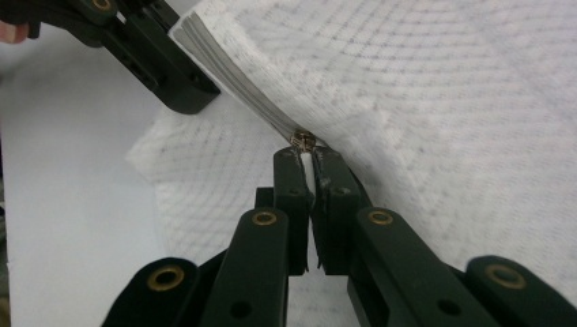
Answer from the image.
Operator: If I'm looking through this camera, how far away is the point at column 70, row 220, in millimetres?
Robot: It's about 162 millimetres away.
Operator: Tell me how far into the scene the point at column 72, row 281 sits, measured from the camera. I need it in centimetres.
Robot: About 14.7 centimetres from the camera.
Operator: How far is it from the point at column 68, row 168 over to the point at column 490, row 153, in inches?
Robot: About 8.6 inches.
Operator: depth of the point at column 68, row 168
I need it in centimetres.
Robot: The camera is 17.8 centimetres from the point at column 68, row 168.
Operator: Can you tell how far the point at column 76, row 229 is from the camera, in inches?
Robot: Maybe 6.2 inches.
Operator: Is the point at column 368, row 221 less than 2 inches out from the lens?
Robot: No
